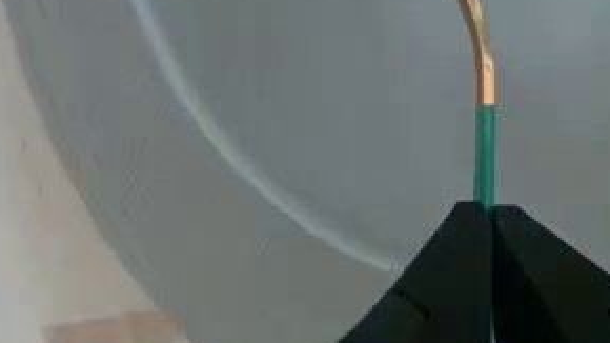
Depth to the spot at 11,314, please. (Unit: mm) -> Around 210 mm.
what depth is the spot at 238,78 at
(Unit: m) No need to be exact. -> Around 0.18 m.
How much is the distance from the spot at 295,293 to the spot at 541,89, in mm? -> Around 89 mm.
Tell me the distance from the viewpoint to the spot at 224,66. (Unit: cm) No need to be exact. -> Around 18 cm.
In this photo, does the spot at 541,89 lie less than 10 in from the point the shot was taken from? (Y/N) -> Y.
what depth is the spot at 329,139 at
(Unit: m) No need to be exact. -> Around 0.19 m.
